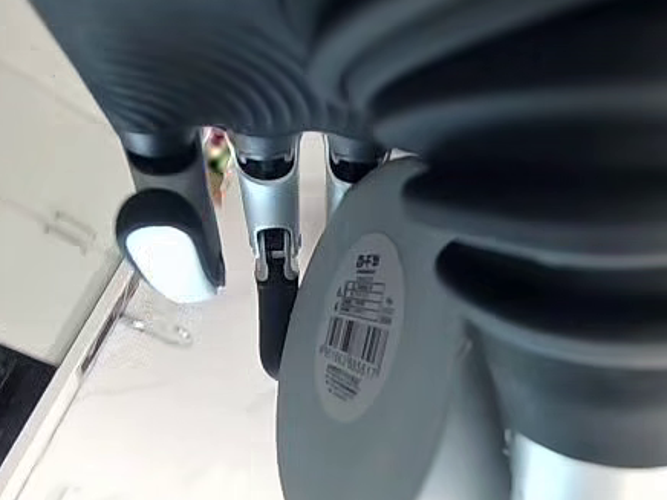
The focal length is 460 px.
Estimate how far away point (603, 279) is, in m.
0.059
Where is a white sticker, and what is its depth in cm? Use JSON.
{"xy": [360, 326], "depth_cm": 10.0}
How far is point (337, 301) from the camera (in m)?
0.110
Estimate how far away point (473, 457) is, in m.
0.075
